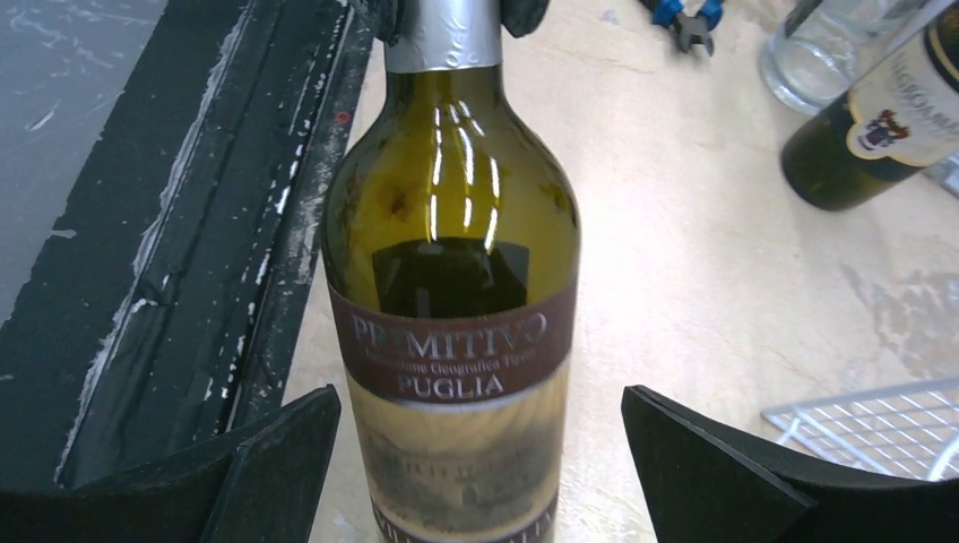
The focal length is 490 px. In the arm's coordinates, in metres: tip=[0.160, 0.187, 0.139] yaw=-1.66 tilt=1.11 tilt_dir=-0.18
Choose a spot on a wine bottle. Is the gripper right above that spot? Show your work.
Wine bottle: at (450, 225)
Going straight down, the gripper lands at: (480, 398)
Gap right in the image ≈ -0.016 m
Gap up in the image ≈ 0.032 m
Image right, in the arm's axes = (cos(yaw), sin(yaw)) = (cos(-1.66), sin(-1.66)) = (-0.089, -0.996)
Image up, in the arm's axes = (-sin(yaw), cos(yaw)) = (0.996, -0.089)
Move = gap right × image right + gap up × image up = -0.016 × (-0.089, -0.996) + 0.032 × (0.996, -0.089) = (0.033, 0.013) m
Target = tip + move = (0.160, 0.187) + (0.033, 0.013) = (0.193, 0.200) m
Distance to move = √(0.033² + 0.013²) = 0.035 m
Lined up (within 0.02 m)? 0.035 ≥ 0.02, so no
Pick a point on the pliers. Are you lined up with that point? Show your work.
Pliers: at (690, 27)
Going straight down, the gripper lands at: (480, 398)
Gap right in the image ≈ 0.193 m
Gap up in the image ≈ 0.307 m
Image right, in the arm's axes = (cos(yaw), sin(yaw)) = (cos(-1.66), sin(-1.66)) = (-0.089, -0.996)
Image up, in the arm's axes = (-sin(yaw), cos(yaw)) = (0.996, -0.089)
Move = gap right × image right + gap up × image up = 0.193 × (-0.089, -0.996) + 0.307 × (0.996, -0.089) = (0.289, -0.220) m
Target = tip + move = (0.160, 0.187) + (0.289, -0.220) = (0.449, -0.033) m
Distance to move = √(0.289² + (-0.220)²) = 0.363 m
Lined up (within 0.02 m)? 0.363 ≥ 0.02, so no
